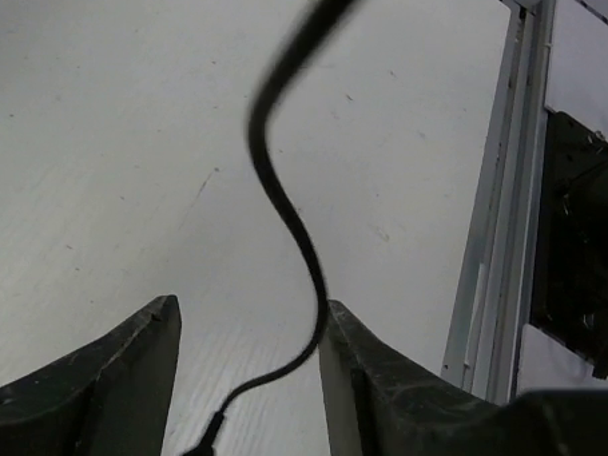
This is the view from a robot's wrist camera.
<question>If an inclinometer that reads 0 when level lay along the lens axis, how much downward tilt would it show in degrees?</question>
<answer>51</answer>
